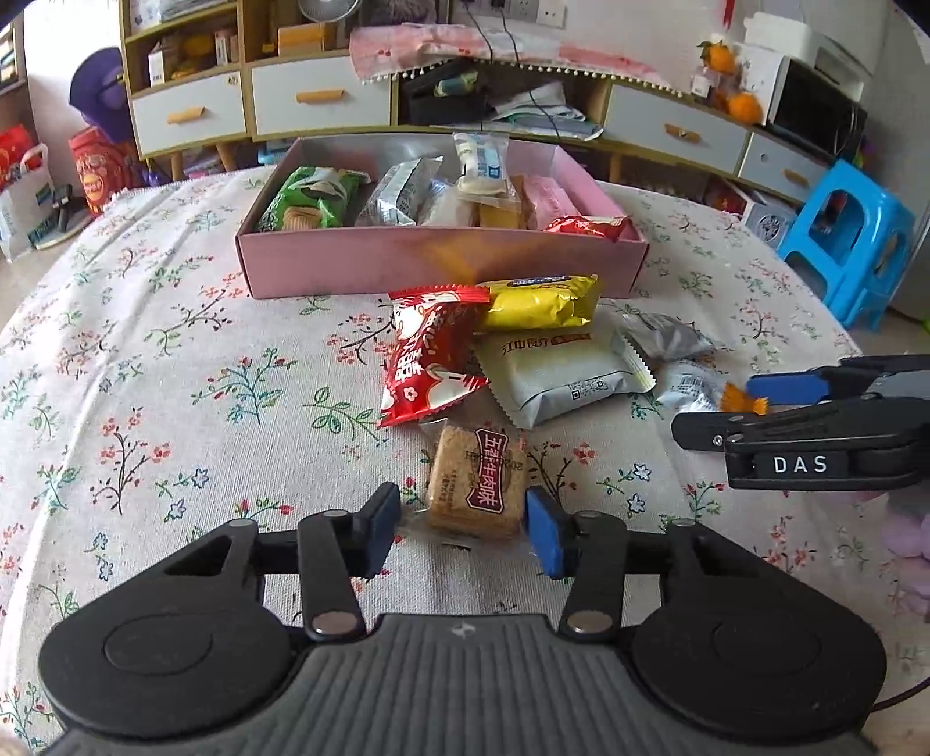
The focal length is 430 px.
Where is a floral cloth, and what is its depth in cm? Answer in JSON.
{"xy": [175, 378], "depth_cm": 19.7}
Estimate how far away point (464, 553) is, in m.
0.16
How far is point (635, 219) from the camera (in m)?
0.37
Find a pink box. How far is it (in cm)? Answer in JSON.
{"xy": [361, 265], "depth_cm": 23.6}
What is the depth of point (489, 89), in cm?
94.4
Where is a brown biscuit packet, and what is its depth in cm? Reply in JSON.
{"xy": [474, 480], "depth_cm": 15.4}
